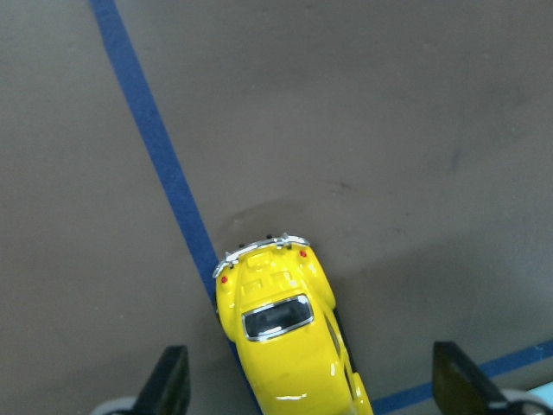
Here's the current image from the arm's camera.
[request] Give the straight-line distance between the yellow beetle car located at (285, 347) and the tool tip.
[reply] 0.9 inches
